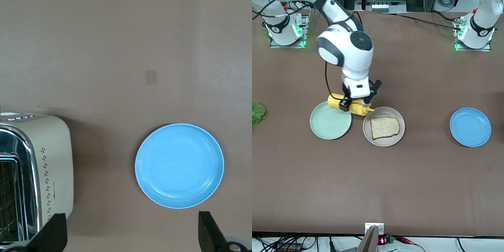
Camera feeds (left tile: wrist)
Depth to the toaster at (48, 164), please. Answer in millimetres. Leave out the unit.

386

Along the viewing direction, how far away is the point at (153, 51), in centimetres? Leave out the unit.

47.5

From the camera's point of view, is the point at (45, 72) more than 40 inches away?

no

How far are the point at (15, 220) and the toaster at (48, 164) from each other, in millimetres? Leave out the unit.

110

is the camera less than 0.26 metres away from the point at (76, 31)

no

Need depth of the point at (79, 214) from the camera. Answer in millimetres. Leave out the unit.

545

